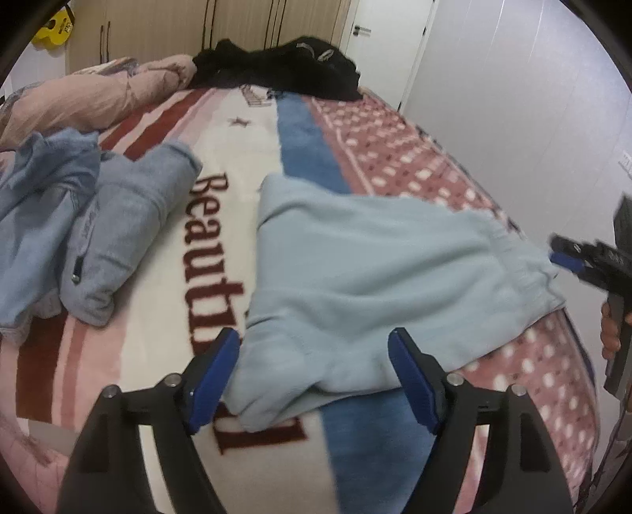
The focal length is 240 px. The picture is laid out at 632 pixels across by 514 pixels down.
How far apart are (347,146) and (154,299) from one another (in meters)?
0.355

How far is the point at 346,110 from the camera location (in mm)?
526

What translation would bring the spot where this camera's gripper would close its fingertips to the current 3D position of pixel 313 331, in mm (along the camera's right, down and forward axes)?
(0, 3, 8)

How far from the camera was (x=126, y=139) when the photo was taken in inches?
12.82

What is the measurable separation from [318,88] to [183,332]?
707 mm

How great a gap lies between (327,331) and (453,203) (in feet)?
0.970

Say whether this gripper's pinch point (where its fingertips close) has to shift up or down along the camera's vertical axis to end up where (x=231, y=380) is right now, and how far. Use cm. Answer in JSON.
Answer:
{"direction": "down", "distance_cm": 2.6}

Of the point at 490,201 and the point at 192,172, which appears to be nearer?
the point at 192,172

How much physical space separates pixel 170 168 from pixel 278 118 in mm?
319

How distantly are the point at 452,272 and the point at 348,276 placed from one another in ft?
0.334

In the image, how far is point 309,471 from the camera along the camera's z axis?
10.6 centimetres

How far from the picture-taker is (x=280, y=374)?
11.8 centimetres

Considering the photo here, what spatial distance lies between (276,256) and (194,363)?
0.097 m

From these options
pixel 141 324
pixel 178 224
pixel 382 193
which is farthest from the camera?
pixel 382 193

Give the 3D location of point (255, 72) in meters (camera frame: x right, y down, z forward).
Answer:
(-0.188, -0.619, 0.572)

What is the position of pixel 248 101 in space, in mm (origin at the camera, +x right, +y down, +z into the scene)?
(-165, -412, 489)

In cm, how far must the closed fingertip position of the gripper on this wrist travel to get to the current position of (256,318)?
3.6

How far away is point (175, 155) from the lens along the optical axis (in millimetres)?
183

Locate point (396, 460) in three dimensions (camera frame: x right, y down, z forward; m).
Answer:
(0.053, 0.125, 0.112)

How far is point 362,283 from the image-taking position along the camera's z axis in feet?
0.535

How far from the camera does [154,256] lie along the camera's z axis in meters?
0.183

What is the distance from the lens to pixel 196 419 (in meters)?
0.060

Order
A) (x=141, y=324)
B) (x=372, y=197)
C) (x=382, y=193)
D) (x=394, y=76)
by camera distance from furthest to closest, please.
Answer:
(x=394, y=76) > (x=382, y=193) > (x=372, y=197) > (x=141, y=324)

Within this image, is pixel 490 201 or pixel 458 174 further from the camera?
pixel 458 174

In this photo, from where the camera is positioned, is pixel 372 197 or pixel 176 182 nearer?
pixel 176 182

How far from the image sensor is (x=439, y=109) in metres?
1.685

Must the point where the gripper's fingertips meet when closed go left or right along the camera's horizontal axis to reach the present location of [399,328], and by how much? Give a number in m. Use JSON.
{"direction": "right", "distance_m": 0.042}
